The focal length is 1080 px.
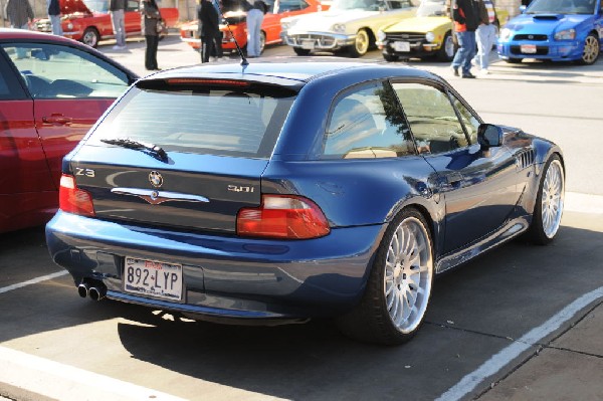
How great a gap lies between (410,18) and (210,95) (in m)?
19.1

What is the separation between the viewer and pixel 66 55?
8500 millimetres

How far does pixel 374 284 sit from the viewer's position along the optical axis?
5.39 metres

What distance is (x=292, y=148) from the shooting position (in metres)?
5.27

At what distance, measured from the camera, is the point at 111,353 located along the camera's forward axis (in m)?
5.60

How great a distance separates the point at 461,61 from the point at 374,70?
46.7ft

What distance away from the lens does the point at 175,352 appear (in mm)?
5613

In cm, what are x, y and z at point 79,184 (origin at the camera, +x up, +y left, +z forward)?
(9, 118, 571)

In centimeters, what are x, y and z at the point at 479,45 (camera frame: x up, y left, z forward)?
(297, -343, 2066)

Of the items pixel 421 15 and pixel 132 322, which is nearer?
pixel 132 322

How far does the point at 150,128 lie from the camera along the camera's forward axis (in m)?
5.71

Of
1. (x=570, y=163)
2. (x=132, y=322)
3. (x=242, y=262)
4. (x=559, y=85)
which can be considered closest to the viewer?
(x=242, y=262)

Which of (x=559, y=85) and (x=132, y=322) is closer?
(x=132, y=322)

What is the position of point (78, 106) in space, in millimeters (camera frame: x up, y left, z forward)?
(724, 1707, 8242)

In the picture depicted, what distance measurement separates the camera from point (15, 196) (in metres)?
7.75

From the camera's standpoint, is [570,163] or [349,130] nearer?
[349,130]

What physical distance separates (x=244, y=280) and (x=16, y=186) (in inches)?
128

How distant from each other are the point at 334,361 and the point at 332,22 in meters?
20.0

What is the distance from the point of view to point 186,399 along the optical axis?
194 inches

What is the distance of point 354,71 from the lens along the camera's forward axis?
19.6 ft

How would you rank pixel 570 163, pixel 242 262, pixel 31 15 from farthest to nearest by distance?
1. pixel 31 15
2. pixel 570 163
3. pixel 242 262

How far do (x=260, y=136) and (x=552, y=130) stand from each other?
347 inches

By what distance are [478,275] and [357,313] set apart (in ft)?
6.04
